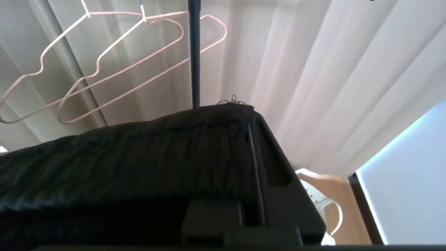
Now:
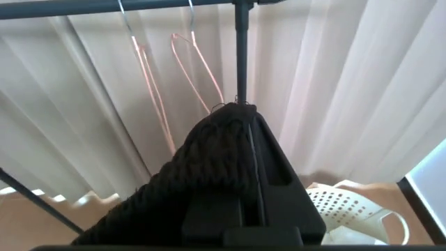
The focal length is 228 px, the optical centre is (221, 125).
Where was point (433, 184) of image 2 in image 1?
[376, 181]
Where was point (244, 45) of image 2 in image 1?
[196, 26]
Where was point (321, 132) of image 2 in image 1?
[283, 122]
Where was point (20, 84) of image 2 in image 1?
out of view
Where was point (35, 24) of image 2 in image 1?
out of view
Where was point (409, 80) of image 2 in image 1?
[365, 83]
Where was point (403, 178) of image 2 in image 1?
[354, 173]
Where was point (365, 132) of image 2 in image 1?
[323, 127]
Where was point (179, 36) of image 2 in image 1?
[149, 7]
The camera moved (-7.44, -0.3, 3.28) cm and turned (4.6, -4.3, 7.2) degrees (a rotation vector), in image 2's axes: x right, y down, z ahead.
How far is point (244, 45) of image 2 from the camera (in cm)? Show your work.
Same point in image 1: (196, 26)
Lens distortion: small
Corrected for the turn = (196, 26) rotated by (-4.6, 4.3, -7.2) degrees = (203, 50)
Disparity in x = 203 - 244 = -41 px
Pixels from centre = 203 - 221 = -18 px
Depth = (focal length * move right - pixels from centre * move ahead) / disparity = (228 * (-7.44) - (-18) * 3.28) / (-41) = (-1696.32 - (-59.04)) / (-41) = -1637.28 / (-41) = 39.9 cm
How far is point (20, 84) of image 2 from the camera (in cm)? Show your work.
Same point in image 1: out of view, so can't triangulate
Depth by eye: about 75.9 cm
